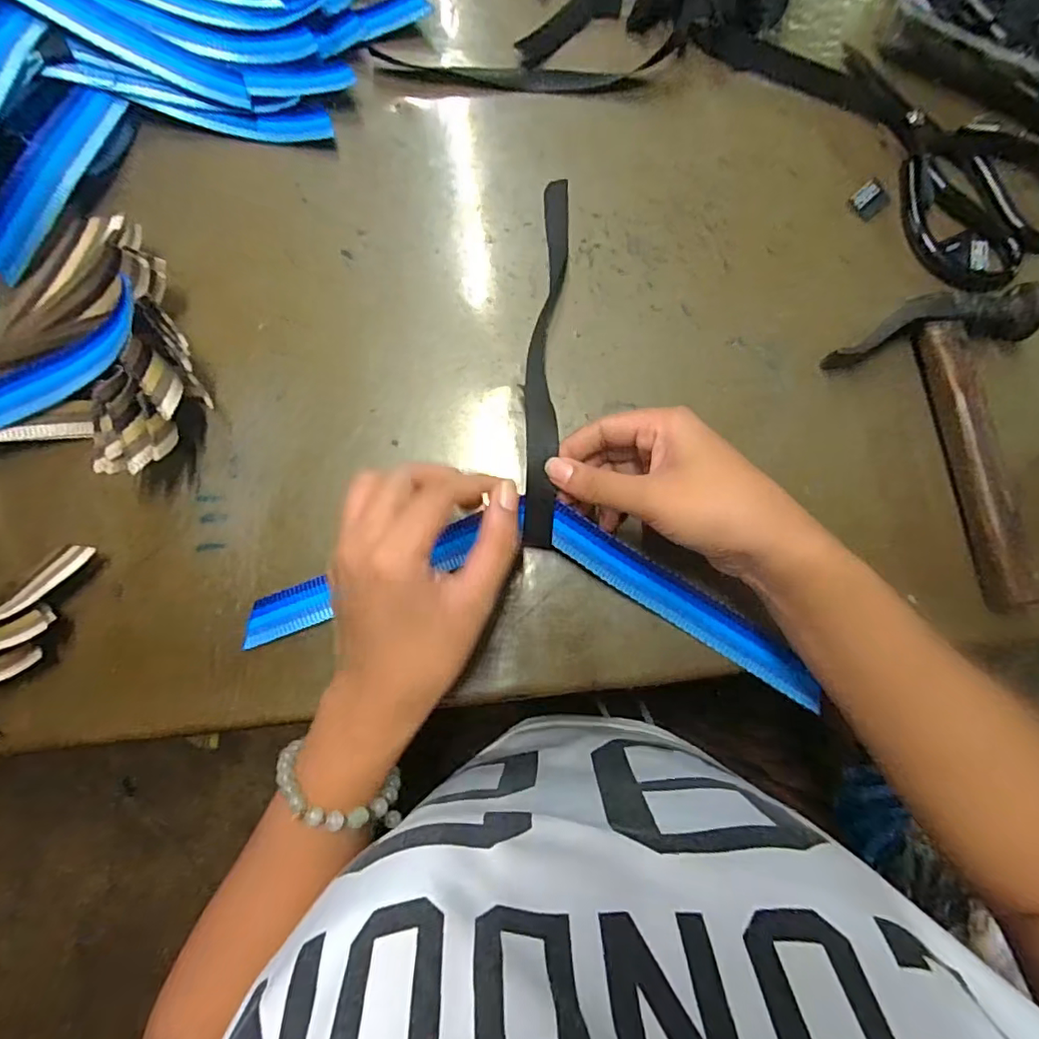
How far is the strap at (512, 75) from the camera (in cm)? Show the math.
Edge pixels: (374, 67), (681, 50)
True span ~ 20.3 cm
Span in the image = sqrt((681 - 374)**2 + (67 - 50)**2) = 307 px
Focal length ~ 560 px
Depth = focal length * true span / span in the image = 560 * 20.3 / 307 = 37.0 cm
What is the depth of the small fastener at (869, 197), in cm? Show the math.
Edge pixels: (852, 212), (883, 186)
True span ~ 2.6 cm
Span in the image = sqrt((883 - 852)**2 + (212 - 186)**2) = 40 px
Depth = focal length * true span / span in the image = 560 * 2.6 / 40 = 36.4 cm
